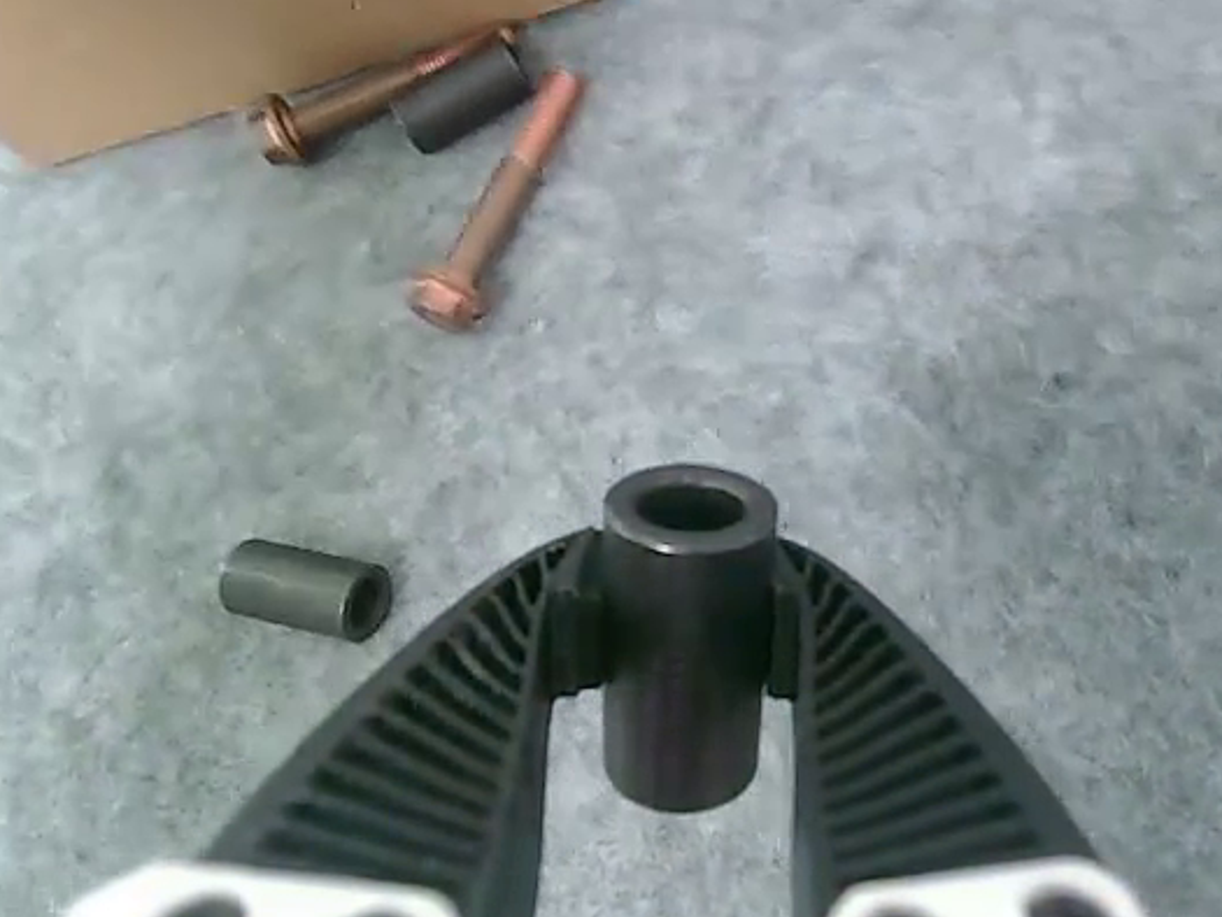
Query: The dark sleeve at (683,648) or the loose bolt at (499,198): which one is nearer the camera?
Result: the dark sleeve
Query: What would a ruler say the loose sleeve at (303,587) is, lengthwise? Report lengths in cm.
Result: 4.0 centimetres
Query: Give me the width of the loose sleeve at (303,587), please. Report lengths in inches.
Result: 0.7 inches
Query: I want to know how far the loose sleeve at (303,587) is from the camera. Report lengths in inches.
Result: 9.3 inches
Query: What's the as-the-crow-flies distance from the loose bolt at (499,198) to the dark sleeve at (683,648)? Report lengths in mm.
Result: 175 millimetres
